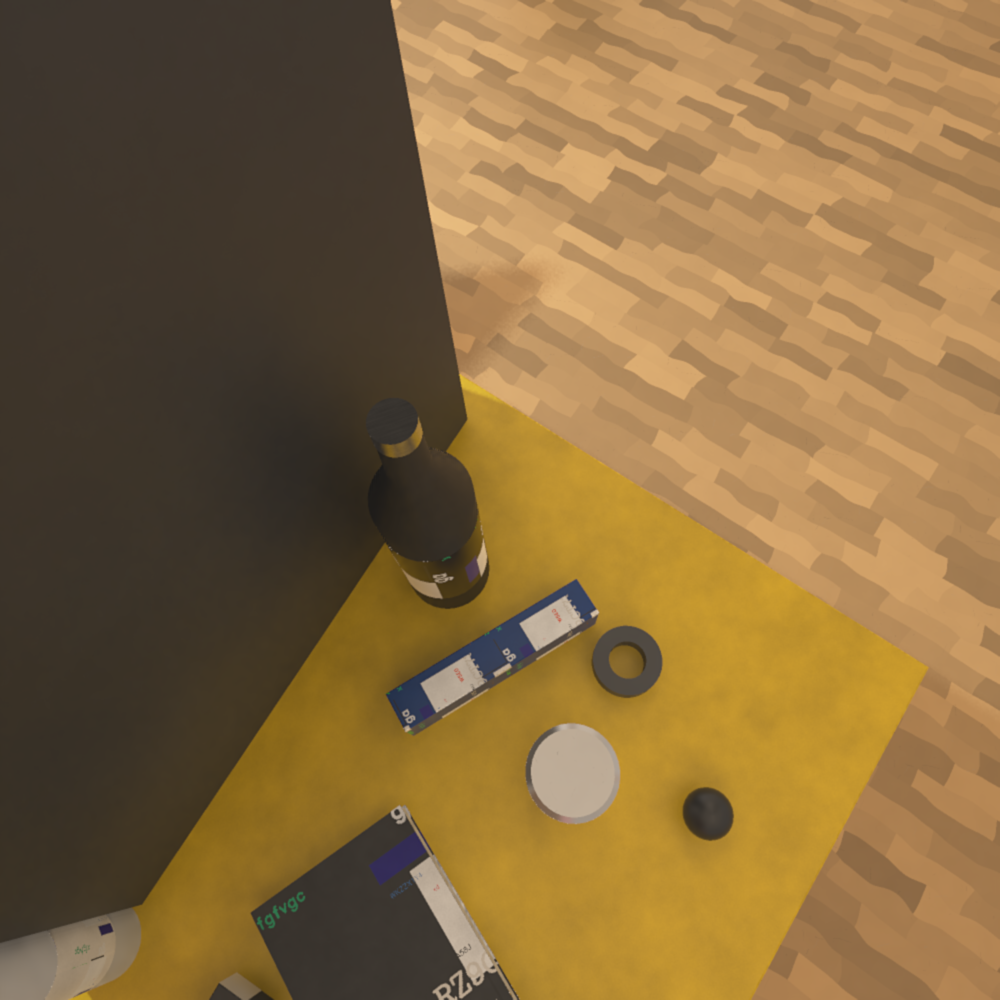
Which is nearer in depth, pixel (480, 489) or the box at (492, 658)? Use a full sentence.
In the depth comparison of pixel (480, 489) and the box at (492, 658), the closer one is the box at (492, 658).
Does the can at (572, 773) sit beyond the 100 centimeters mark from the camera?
No.
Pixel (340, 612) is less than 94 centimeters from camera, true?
Yes.
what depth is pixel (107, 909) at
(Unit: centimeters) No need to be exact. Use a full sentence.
The estimated depth of pixel (107, 909) from the camera is 57 centimeters.
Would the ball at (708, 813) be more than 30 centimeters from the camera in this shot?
Yes.
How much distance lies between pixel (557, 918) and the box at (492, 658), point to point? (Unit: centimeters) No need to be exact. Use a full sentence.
The straight-line distance between pixel (557, 918) and the box at (492, 658) is 21 centimeters.
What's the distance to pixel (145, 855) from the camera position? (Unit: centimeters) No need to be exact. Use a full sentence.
From the viewpoint of this photo, pixel (145, 855) is 58 centimeters away.
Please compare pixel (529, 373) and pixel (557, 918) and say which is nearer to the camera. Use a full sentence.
Of pixel (529, 373) and pixel (557, 918), nearest the camera position is pixel (557, 918).
